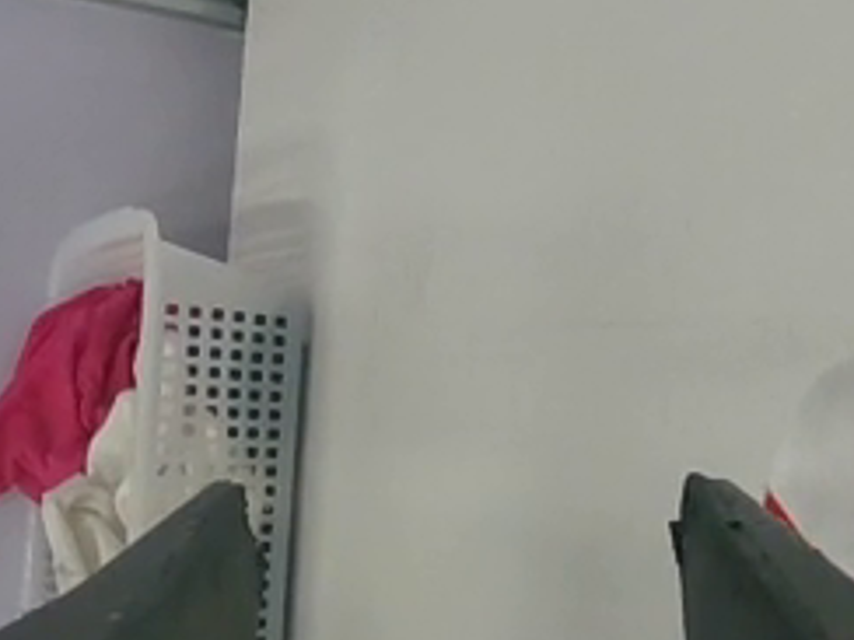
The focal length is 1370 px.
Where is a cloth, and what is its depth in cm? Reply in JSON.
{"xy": [78, 358], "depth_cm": 86.9}
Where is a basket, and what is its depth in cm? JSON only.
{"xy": [225, 333], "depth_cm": 74.3}
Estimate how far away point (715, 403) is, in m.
0.476
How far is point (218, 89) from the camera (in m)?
0.991
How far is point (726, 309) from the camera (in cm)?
47.7
